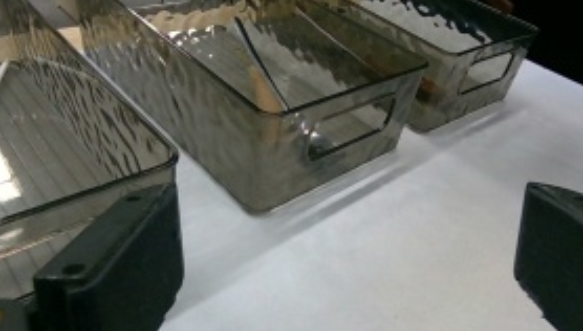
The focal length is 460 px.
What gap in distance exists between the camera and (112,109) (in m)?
0.248

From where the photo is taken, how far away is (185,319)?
0.741ft

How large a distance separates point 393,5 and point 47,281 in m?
0.553

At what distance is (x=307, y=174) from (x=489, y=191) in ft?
0.491

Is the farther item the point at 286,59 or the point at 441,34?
the point at 441,34

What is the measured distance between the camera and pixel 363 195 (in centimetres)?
31.7

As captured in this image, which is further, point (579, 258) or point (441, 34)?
point (441, 34)

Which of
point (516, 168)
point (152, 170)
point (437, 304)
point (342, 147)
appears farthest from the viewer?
point (516, 168)

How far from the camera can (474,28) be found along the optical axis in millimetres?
477

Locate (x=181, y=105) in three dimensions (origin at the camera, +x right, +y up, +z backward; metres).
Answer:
(-0.073, 0.040, -0.308)

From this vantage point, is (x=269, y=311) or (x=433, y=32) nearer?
(x=269, y=311)

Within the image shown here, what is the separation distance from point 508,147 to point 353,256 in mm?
212

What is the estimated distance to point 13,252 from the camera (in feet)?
0.563

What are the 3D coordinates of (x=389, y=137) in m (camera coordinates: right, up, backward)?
(0.075, 0.022, -0.345)

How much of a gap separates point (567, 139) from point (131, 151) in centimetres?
39.2

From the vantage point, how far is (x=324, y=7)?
382 millimetres

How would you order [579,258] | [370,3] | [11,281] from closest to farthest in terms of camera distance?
[579,258]
[11,281]
[370,3]

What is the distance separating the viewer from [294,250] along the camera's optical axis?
10.63 inches

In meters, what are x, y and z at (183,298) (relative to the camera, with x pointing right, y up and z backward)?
(-0.055, -0.069, -0.236)

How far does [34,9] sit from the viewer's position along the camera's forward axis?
0.298m

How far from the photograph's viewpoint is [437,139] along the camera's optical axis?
0.390 m

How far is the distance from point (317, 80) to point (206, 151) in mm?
156

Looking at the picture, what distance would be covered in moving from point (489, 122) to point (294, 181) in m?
0.236
